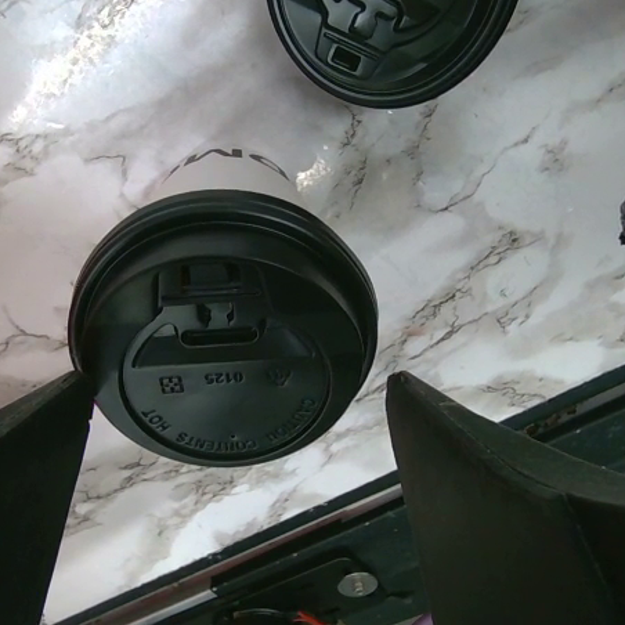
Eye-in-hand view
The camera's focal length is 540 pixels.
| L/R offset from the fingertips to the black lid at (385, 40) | right: 2 in |
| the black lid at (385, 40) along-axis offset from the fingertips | 5 in |
